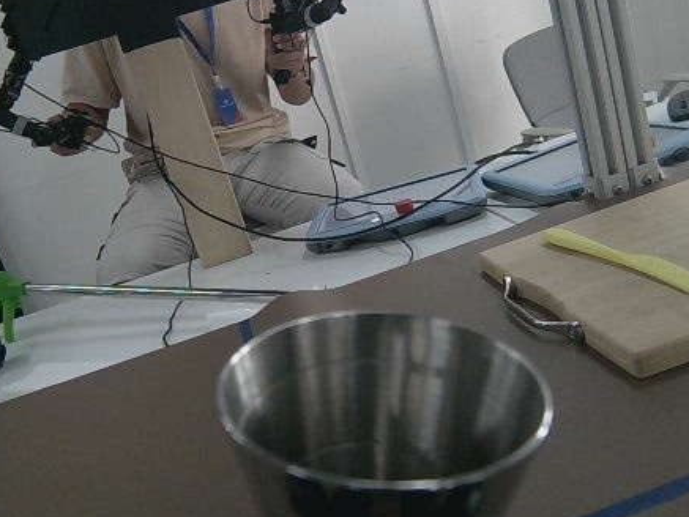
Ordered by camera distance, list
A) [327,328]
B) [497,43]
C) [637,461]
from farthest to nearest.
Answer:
[497,43]
[637,461]
[327,328]

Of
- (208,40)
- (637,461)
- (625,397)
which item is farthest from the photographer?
(208,40)

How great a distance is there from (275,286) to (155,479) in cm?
63.6

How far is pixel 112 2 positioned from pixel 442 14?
5.576 feet

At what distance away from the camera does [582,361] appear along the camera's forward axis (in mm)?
468

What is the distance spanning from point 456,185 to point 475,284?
61.2cm

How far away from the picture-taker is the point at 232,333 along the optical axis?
2.219 ft

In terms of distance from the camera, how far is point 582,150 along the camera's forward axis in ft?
2.375

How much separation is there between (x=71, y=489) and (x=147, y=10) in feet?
2.920

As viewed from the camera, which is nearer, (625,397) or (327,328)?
(327,328)

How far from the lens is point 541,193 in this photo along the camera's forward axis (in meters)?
1.079

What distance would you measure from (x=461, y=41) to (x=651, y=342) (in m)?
2.393

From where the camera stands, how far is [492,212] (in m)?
1.136

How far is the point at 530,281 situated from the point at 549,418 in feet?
1.133

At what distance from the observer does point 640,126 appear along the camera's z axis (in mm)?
709

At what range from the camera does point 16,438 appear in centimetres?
59.2

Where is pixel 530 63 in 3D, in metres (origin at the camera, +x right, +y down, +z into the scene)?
(0.568, -0.595, 2.243)

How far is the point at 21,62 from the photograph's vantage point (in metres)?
1.208

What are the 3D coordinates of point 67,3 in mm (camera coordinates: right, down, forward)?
(-445, -409, 1142)

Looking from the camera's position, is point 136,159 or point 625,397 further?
point 136,159

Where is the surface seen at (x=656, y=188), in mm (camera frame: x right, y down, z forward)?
(293, -66, 702)

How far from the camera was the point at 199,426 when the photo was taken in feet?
1.727

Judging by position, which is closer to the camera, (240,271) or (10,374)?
(10,374)
